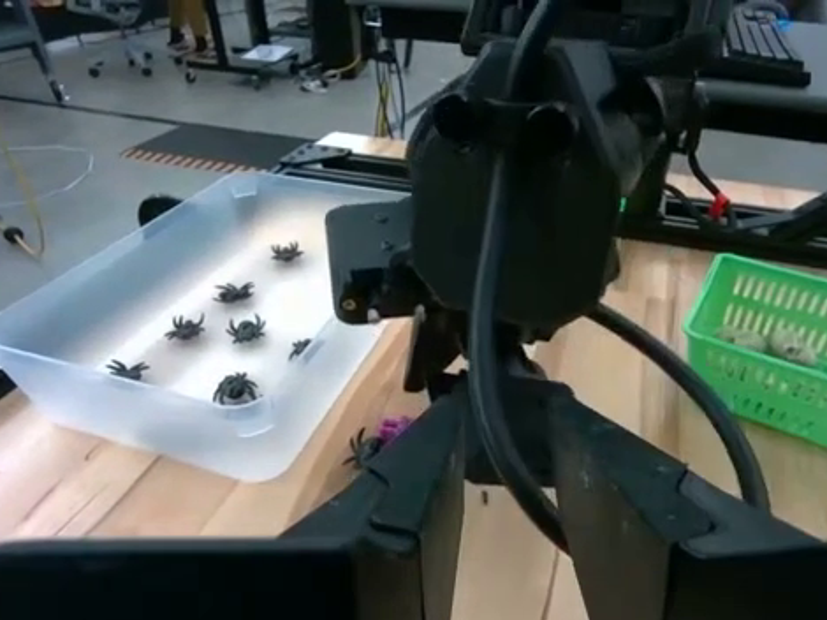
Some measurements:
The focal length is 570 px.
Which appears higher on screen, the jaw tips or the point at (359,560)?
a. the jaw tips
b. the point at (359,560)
a. the jaw tips
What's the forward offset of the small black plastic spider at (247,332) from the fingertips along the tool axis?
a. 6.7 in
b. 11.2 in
b. 11.2 in
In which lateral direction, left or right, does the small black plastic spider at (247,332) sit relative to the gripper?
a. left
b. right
a. left
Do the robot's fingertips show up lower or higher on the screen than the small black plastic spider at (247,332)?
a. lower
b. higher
a. lower
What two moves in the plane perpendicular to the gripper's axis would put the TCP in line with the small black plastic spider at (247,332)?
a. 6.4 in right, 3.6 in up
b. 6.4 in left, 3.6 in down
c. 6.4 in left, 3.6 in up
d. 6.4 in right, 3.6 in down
b. 6.4 in left, 3.6 in down
